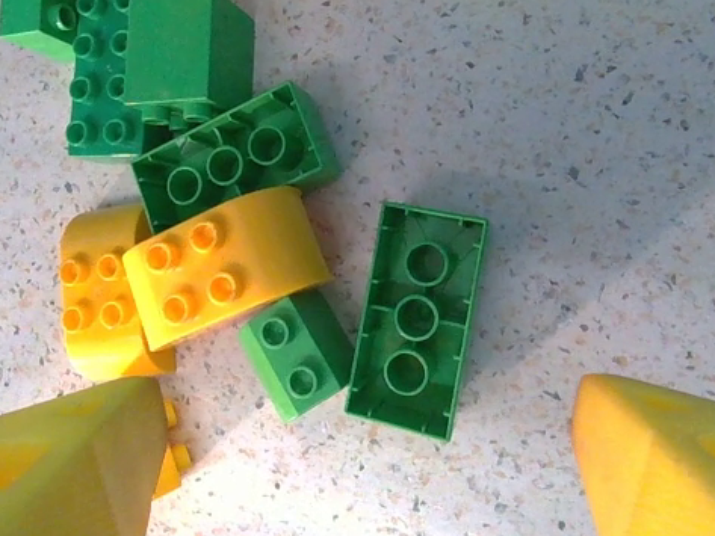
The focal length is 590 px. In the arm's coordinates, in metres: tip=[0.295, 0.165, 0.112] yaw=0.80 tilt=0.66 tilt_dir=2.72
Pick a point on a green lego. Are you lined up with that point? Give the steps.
Green lego: at (419, 313)
Spot straight below the gripper: (442, 345)
Error right in the image ≈ -0.006 m
Error up in the image ≈ 0.011 m
Image right, in the arm's axes = (cos(yaw), sin(yaw)) = (cos(0.80), sin(0.80)) = (0.697, 0.717)
Image up, in the arm's axes = (-sin(yaw), cos(yaw)) = (-0.717, 0.697)
Move = error right × image right + error up × image up = -0.006 × (0.697, 0.717) + 0.011 × (-0.717, 0.697) = (-0.012, 0.003) m
Target = tip + move = (0.295, 0.165) + (-0.012, 0.003) = (0.283, 0.168) m
Length of the move = √((-0.012)² + 0.003²) = 0.012 m
Lined up (within 0.02 m)? 0.012 < 0.02, so yes
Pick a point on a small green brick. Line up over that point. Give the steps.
Small green brick: at (298, 346)
Spot straight below the gripper: (442, 345)
Error right in the image ≈ -0.040 m
Error up in the image ≈ 0.001 m
Image right, in the arm's axes = (cos(yaw), sin(yaw)) = (cos(0.80), sin(0.80)) = (0.697, 0.717)
Image up, in the arm's axes = (-sin(yaw), cos(yaw)) = (-0.717, 0.697)
Move = error right × image right + error up × image up = -0.040 × (0.697, 0.717) + 0.001 × (-0.717, 0.697) = (-0.029, -0.028) m
Target = tip + move = (0.295, 0.165) + (-0.029, -0.028) = (0.266, 0.137) m
Length of the move = √((-0.029)² + (-0.028)²) = 0.040 m
Already lined up (within 0.02 m)? 0.040 ≥ 0.02, so no
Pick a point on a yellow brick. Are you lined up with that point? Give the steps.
Yellow brick: at (247, 252)
Spot straight below the gripper: (442, 345)
Error right in the image ≈ -0.051 m
Error up in the image ≈ 0.028 m
Image right, in the arm's axes = (cos(yaw), sin(yaw)) = (cos(0.80), sin(0.80)) = (0.697, 0.717)
Image up, in the arm's axes = (-sin(yaw), cos(yaw)) = (-0.717, 0.697)
Move = error right × image right + error up × image up = -0.051 × (0.697, 0.717) + 0.028 × (-0.717, 0.697) = (-0.056, -0.017) m
Target = tip + move = (0.295, 0.165) + (-0.056, -0.017) = (0.239, 0.148) m
Length of the move = √((-0.056)² + (-0.017)²) = 0.059 m
Lined up (within 0.02 m)? 0.059 ≥ 0.02, so no
